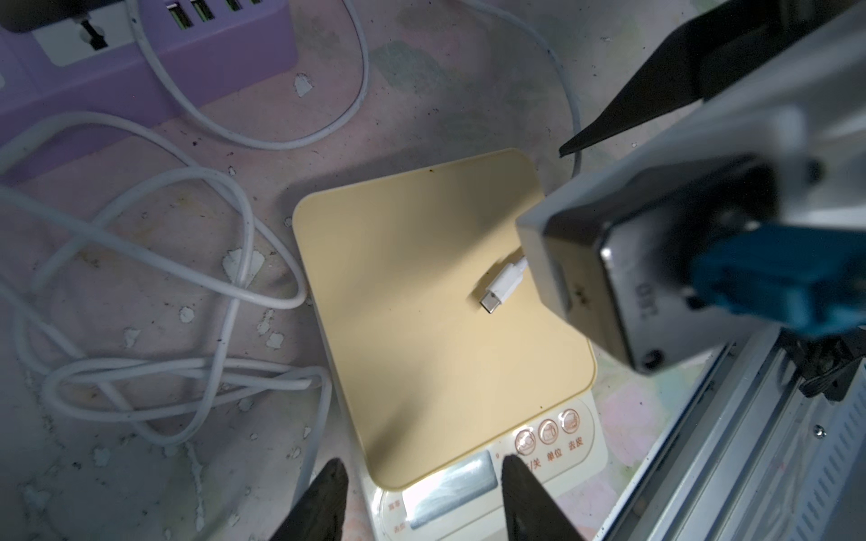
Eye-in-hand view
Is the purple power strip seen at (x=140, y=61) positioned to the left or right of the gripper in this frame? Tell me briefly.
From what I can see, left.

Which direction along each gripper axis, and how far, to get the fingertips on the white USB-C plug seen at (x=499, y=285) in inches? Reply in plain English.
1.4 inches to the right, 1.0 inches up and 2.6 inches forward in the gripper frame.

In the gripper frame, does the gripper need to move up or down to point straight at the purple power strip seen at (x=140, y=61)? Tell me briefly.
Go up.

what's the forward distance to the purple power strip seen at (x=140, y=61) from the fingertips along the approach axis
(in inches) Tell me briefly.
3.2 inches in the pointing direction.

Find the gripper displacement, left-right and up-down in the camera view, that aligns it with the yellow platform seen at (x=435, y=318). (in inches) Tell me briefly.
Approximately 0.2 inches to the right and 0.6 inches up.

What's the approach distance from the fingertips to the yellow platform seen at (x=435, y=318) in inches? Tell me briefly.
Looks like 2.1 inches.

